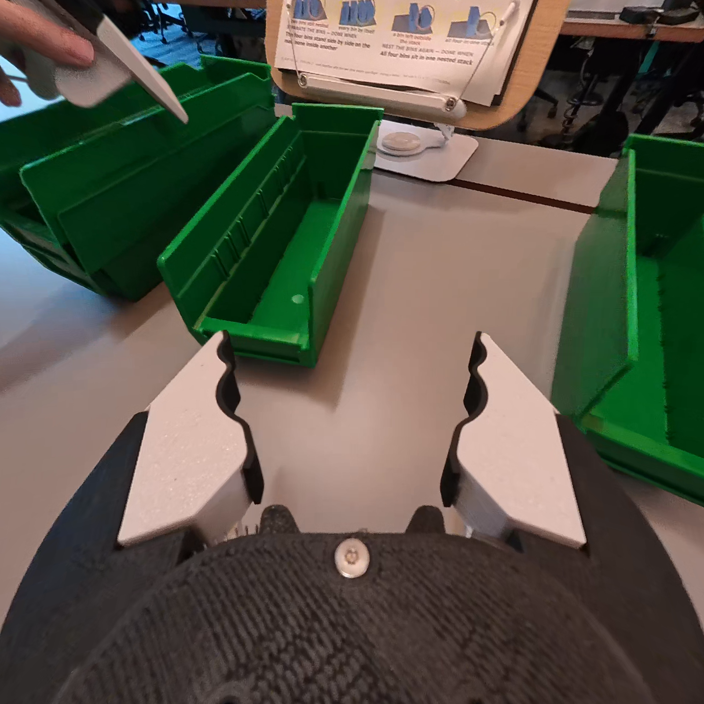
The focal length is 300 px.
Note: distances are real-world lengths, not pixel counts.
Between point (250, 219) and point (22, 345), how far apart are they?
0.808 ft

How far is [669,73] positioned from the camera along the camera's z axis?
128.4cm

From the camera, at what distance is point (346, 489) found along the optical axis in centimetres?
20.5

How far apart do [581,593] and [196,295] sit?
243 millimetres

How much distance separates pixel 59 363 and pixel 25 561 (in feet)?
0.517

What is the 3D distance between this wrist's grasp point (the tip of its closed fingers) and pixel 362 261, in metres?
0.205

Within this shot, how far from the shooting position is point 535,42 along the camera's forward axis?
0.290m

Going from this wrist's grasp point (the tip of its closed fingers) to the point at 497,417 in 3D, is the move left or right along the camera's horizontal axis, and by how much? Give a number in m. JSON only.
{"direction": "right", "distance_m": 0.040}

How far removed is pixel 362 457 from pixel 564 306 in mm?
250

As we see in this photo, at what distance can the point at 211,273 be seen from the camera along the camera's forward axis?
0.232m

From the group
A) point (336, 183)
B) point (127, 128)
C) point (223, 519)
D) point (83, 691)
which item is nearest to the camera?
point (83, 691)

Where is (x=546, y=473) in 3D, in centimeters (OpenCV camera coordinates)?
(4.4, 2.8, 6.8)

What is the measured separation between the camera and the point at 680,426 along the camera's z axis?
21.1 cm

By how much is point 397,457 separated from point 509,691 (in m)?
0.183

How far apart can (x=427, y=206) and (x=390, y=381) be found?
27.3cm

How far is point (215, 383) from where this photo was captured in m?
0.094

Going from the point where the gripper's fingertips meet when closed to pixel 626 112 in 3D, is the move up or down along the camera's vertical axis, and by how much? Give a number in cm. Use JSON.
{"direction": "up", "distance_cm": 177.3}

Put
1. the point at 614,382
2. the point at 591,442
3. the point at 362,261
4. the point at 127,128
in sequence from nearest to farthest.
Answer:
the point at 614,382
the point at 591,442
the point at 127,128
the point at 362,261

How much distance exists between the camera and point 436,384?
248 millimetres

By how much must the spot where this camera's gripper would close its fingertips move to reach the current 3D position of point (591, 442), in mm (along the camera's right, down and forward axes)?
(146, 69, 27)

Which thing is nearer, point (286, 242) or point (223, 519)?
point (223, 519)

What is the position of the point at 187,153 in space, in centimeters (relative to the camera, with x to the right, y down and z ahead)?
(-16.1, -19.5, 28.9)

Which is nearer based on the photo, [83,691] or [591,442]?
[83,691]

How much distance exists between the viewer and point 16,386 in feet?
0.833

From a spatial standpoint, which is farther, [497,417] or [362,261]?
[362,261]

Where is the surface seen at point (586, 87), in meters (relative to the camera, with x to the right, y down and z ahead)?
(1.355, -1.528, 1.706)

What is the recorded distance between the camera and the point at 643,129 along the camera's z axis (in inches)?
53.61
